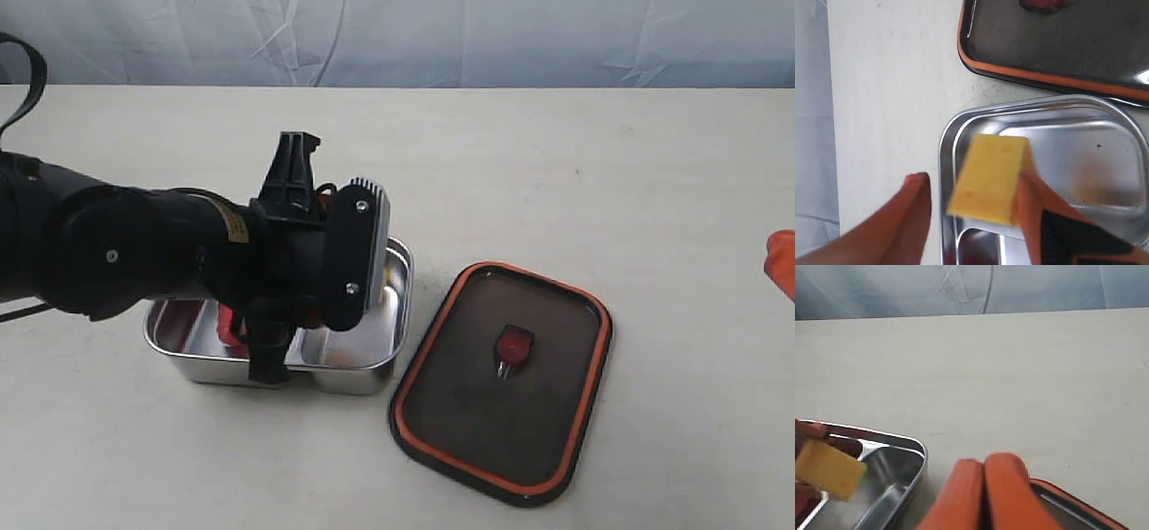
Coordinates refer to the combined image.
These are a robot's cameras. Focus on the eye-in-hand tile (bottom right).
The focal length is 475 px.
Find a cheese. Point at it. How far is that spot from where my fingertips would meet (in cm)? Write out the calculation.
Where the fingertips would meet: at (988, 498), depth ≈ 12.0 cm
Cheese: at (827, 469), depth ≈ 42.0 cm
Ahead = object depth - fingertip depth = 42.0 - 12.0 = 30.0 cm
Right of the fingertips ≈ -13.8 cm
Down from the fingertips ≈ 5.9 cm
Total distance = sqrt(ahead^2 + right^2 + down^2) = sqrt(30.0^2 + (-13.8)^2 + 5.9^2) = 33.5 cm
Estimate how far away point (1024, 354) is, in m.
0.667
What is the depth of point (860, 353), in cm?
79.3
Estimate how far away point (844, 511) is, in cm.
46.0
